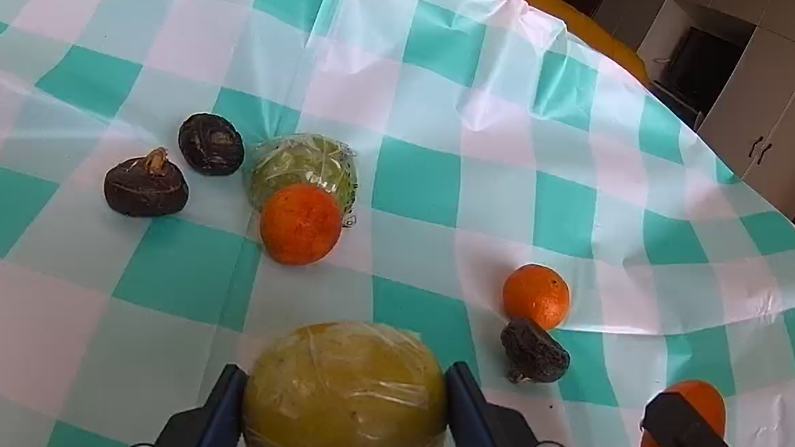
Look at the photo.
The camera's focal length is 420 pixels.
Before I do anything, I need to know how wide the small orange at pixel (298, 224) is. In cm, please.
Close to 3.8 centimetres.

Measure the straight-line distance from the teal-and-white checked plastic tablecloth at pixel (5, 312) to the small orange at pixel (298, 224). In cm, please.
Estimated: 13.3 centimetres.

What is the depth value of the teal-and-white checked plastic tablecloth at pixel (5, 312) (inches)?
About 5.0 inches from the camera.

